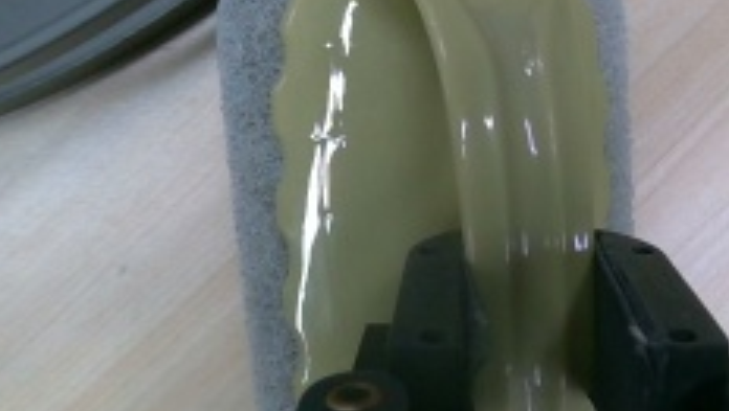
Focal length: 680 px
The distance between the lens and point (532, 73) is 9.4 cm.
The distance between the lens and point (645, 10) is 17.4 cm.
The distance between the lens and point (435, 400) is 7.3 cm.
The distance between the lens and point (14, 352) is 17.6 cm.
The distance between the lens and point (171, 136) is 17.2 cm.
